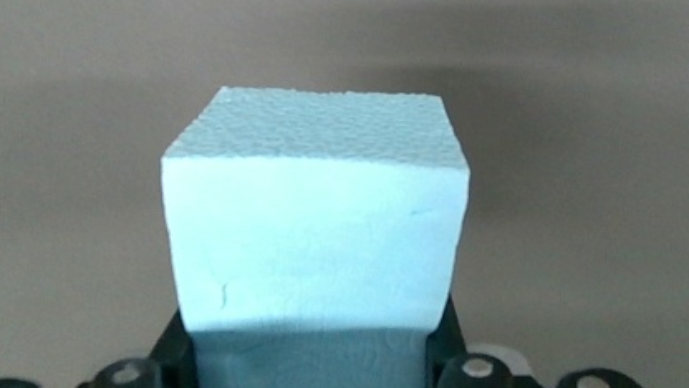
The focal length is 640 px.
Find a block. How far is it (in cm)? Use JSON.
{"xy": [317, 204], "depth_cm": 11.8}
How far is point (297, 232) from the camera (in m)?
0.120
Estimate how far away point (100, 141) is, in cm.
32.5
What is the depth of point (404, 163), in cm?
11.7
